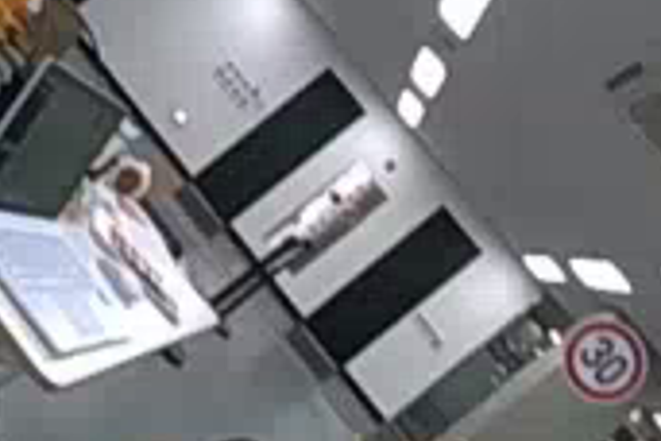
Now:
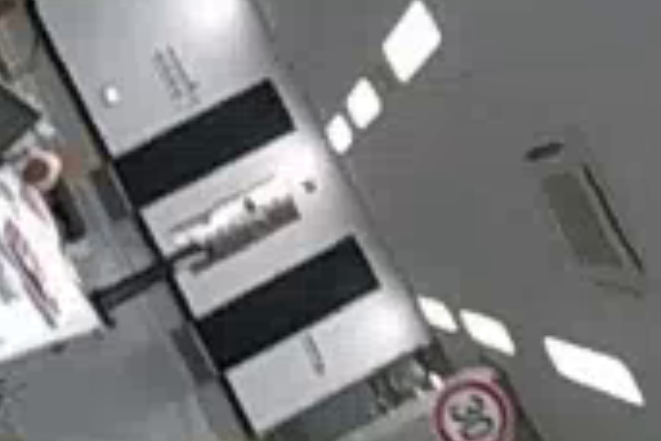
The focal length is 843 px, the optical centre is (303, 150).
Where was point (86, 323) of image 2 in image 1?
[206, 319]
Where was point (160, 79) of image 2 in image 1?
[224, 92]
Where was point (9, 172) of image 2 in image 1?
[103, 184]
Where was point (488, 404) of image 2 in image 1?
[618, 343]
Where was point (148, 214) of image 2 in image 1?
[239, 225]
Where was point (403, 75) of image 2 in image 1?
[464, 32]
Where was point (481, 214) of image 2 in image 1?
[571, 156]
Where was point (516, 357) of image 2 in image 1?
[634, 295]
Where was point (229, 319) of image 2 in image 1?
[338, 311]
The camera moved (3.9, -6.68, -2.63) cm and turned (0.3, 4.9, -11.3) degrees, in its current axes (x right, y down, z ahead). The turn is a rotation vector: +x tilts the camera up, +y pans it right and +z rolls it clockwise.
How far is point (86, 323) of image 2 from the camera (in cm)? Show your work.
Same point in image 1: (206, 319)
Lens distortion: small
With the camera's turn undone = (206, 319) rotated by (-0.3, -4.9, 11.3) degrees = (100, 296)
Shift in y = 296 - 323 = -27 px
Pixels from centre = 296 - 150 = 146 px
Depth = (focal length * move down - pixels from centre * move ahead) / shift = (843 * (-6.68) - 146 * (-2.63)) / (-27) = (-5631.24 - (-383.98)) / (-27) = -5247.26 / (-27) = 194.3 cm
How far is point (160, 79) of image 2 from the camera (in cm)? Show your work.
Same point in image 1: (224, 92)
Lens distortion: small
With the camera's turn undone = (224, 92) rotated by (-0.3, -4.9, 11.3) degrees = (164, 74)
Shift in y = 74 - 79 = -5 px, too small to triangulate
Estimated depth ~ 894.4 cm
